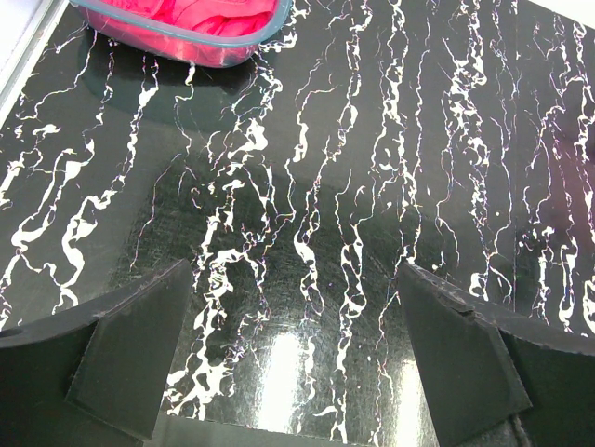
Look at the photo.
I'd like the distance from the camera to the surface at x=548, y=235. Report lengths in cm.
Estimated at 47.8 centimetres.

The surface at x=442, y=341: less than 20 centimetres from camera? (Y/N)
Y

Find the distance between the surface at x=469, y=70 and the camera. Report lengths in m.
0.526 metres from the camera.

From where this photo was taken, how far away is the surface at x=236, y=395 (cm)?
33.4 centimetres or so.

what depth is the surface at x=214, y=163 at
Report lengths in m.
Depth: 0.389 metres.

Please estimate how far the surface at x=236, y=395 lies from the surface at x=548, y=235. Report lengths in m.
I get 0.442 metres.

